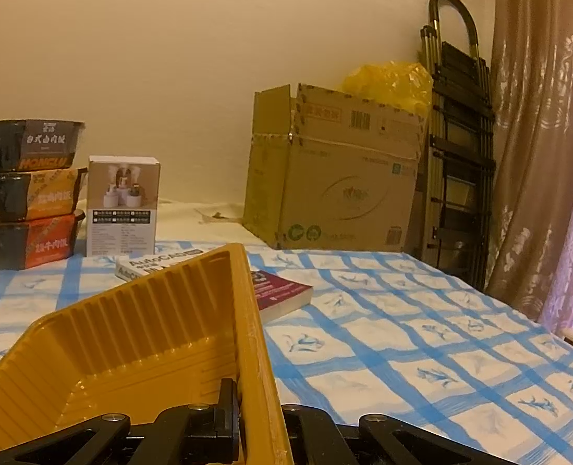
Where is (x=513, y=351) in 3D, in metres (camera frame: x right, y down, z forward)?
(0.376, 0.175, 0.535)

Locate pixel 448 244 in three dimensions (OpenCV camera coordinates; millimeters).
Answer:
(734, 33, 1660)

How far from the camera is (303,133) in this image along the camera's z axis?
888mm

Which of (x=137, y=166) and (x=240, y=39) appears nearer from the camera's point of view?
(x=137, y=166)

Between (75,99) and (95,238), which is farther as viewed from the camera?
(75,99)

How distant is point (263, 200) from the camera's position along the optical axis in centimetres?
101.8

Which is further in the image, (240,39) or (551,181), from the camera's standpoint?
(551,181)

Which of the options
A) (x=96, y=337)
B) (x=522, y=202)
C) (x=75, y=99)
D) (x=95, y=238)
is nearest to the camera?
(x=96, y=337)

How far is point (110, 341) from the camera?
292 millimetres

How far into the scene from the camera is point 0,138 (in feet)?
1.619

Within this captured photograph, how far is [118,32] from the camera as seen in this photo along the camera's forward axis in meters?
1.094

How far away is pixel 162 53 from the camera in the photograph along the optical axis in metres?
1.174

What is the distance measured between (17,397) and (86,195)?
51.1cm

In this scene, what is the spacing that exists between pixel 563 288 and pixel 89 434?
168.0 cm

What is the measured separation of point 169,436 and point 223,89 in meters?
1.343

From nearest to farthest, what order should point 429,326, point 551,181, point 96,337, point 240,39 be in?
point 96,337 < point 429,326 < point 240,39 < point 551,181

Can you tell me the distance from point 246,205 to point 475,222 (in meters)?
1.189

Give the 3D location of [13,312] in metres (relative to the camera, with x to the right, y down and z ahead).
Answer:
(-0.342, 0.090, 0.395)

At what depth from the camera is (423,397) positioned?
0.374 metres

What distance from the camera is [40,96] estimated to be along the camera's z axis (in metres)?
1.026

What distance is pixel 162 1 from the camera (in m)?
1.130

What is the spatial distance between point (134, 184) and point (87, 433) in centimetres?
66.4

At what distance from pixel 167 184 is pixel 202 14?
0.629m
